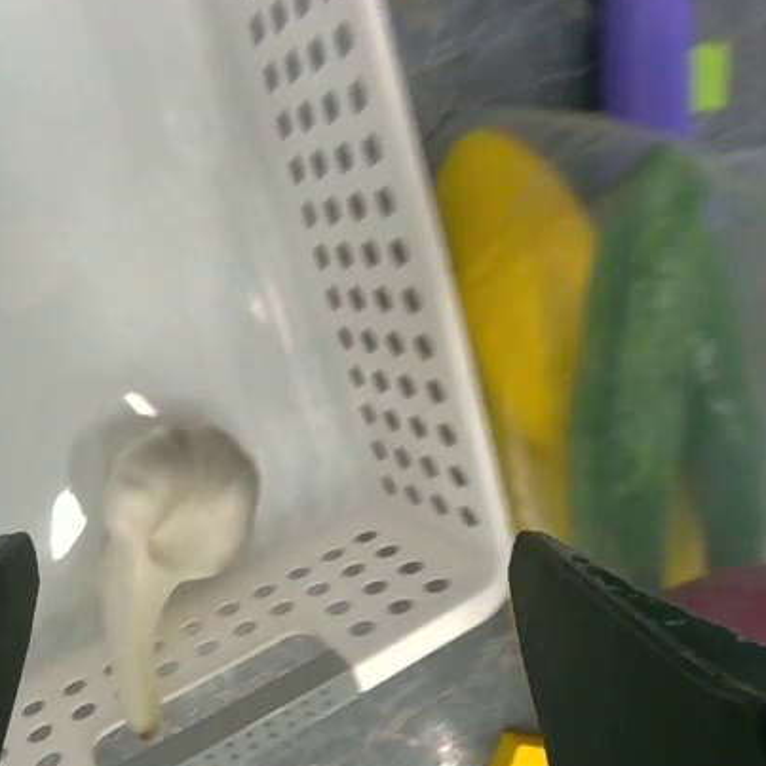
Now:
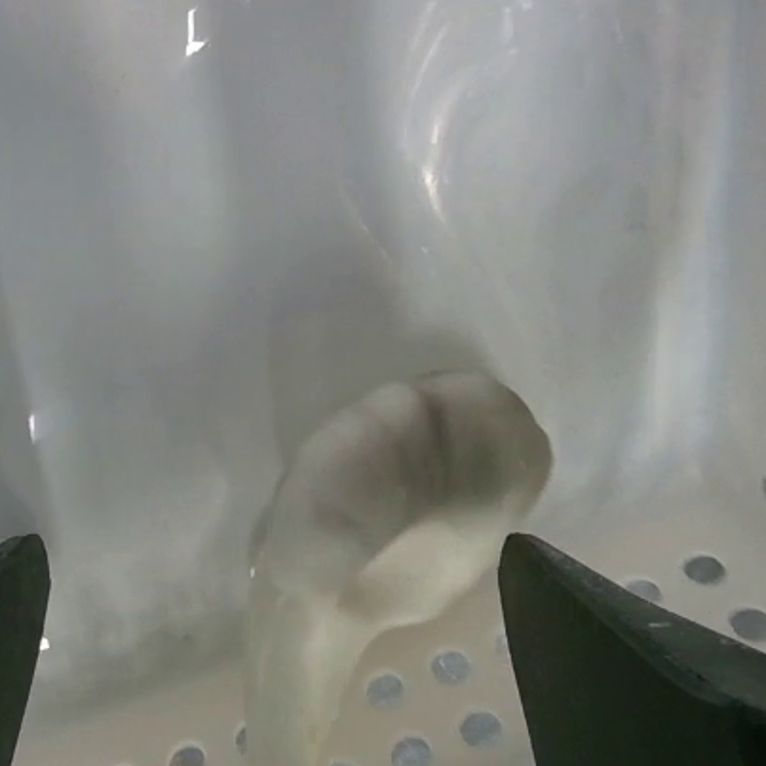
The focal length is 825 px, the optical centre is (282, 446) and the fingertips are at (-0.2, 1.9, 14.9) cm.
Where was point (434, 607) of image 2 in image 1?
[211, 567]
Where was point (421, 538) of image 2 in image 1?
[190, 514]
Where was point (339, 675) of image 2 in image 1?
[157, 599]
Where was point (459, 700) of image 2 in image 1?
[233, 620]
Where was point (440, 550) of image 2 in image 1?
[204, 524]
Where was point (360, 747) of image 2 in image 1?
[177, 652]
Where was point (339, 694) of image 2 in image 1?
[158, 610]
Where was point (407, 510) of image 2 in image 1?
[180, 497]
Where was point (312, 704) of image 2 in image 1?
[140, 607]
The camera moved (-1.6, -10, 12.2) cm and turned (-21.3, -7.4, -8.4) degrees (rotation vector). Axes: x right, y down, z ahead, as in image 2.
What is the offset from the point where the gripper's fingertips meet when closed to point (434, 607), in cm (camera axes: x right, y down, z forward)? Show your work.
In image 1: (211, 567)
Lens distortion: small
Without the rotation = (211, 567) rotated by (21.3, 7.4, 8.4) degrees = (324, 253)
Parallax in y = 253 − 607 = -354 px
Pixels from centre = 253 − 446 = -193 px
Depth = (focal length × move down − pixels from centre × move ahead) / parallax = (825 × (-10) − (-193) × 12.2) / (-354) = (-8250 − (-2354.6)) / (-354) = -5895.4 / (-354) = 16.7 cm
Right of the camera = (x − centre x) × depth / focal length = (434 − 282) × 16.7 / 825 = 3.1 cm
Down from the camera = (y − centre y) × depth / focal length = (607 − 446) × 16.7 / 825 = 3.3 cm
Offset = (right, down, depth) − fingertips = (3.1, 3.3, 16.7) − (-0.2, 1.9, 14.9) = (3.3, 1.4, 1.8) cm
Between the fingers? no
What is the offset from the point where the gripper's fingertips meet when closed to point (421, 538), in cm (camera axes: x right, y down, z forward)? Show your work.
In image 1: (190, 514)
Lens distortion: small
Without the rotation = (190, 514) rotated by (21.3, 7.4, 8.4) degrees = (310, 195)
Parallax in y = 195 − 538 = -343 px
Pixels from centre = 195 − 446 = -251 px
Depth = (focal length × move down − pixels from centre × move ahead) / parallax = (825 × (-10) − (-251) × 12.2) / (-343) = (-8250 − (-3062.2)) / (-343) = -5187.8 / (-343) = 15.1 cm
Right of the camera = (x − centre x) × depth / focal length = (421 − 282) × 15.1 / 825 = 2.5 cm
Down from the camera = (y − centre y) × depth / focal length = (538 − 446) × 15.1 / 825 = 1.7 cm
Offset = (right, down, depth) − fingertips = (2.5, 1.7, 15.1) − (-0.2, 1.9, 14.9) = (2.7, -0.2, 0.2) cm
Between the fingers? maybe
